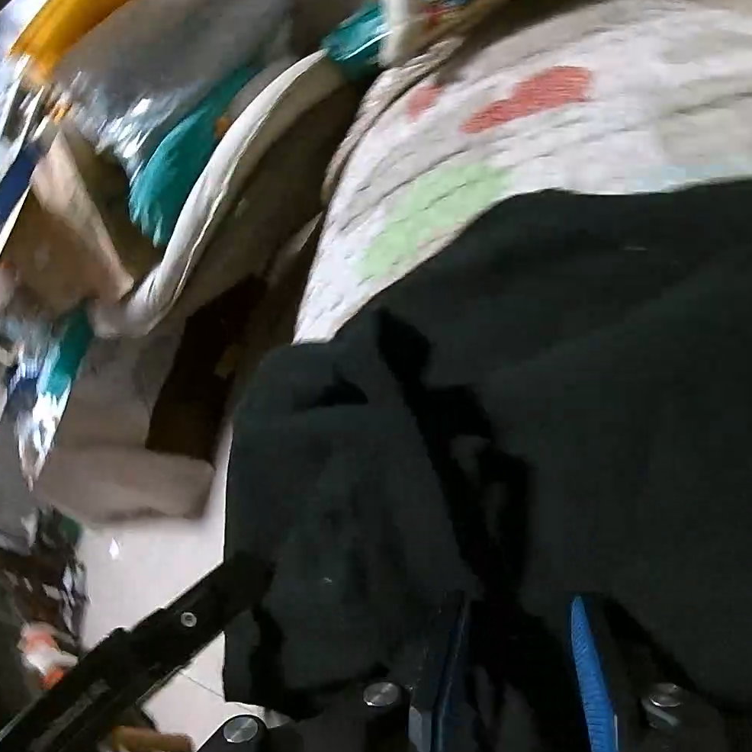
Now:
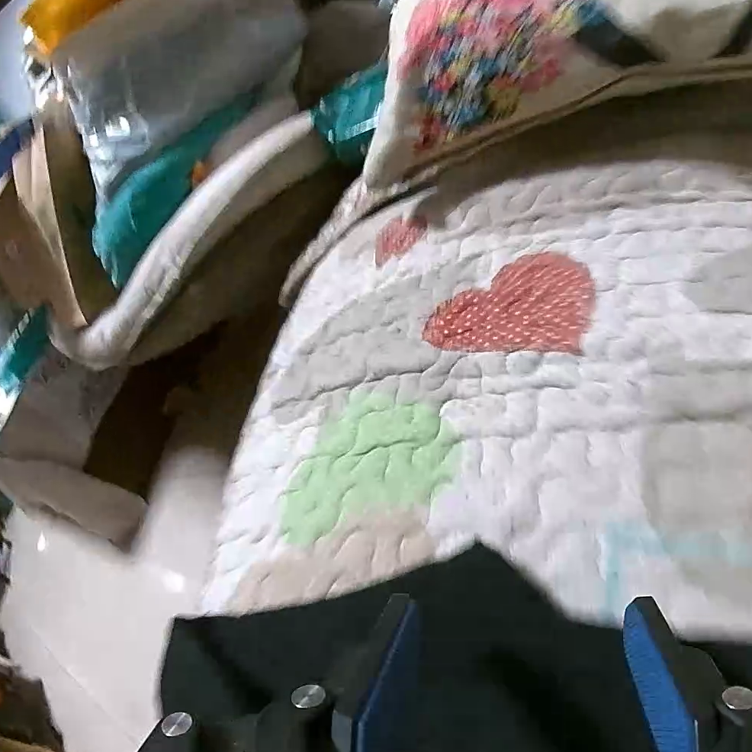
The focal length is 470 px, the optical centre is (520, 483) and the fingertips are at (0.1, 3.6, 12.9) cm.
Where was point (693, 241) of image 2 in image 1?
[659, 36]
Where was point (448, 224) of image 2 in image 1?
[463, 77]
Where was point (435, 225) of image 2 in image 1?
[452, 81]
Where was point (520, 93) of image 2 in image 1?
out of view
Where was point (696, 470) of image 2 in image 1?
[698, 134]
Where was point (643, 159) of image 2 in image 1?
[607, 1]
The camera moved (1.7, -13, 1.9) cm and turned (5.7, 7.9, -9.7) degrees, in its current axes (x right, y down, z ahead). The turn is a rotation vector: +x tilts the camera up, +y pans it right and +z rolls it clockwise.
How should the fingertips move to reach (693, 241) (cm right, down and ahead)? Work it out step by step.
Match in image 1: (659, 36)
Lens distortion: too large to triangulate
Estimated depth ≈ 21.9 cm
Right of the camera ≈ 9.4 cm
Down from the camera ≈ -13.2 cm
From the fingertips = (right, down, depth) − fingertips = (9.4, -13.2, 21.9) − (0.1, 3.6, 12.9) = (9.3, -16.8, 9.0) cm
If I closed now, would that point be between the fingertips? no
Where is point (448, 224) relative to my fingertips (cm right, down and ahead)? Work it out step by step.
Match in image 1: (463, 77)
Lens distortion: too large to triangulate
Estimated depth ≈ 27.3 cm
Right of the camera ≈ -4.8 cm
Down from the camera ≈ -17.0 cm
From the fingertips = (right, down, depth) − fingertips = (-4.8, -17.0, 27.3) − (0.1, 3.6, 12.9) = (-4.9, -20.6, 14.4) cm
If I closed now, would that point be between the fingertips? no
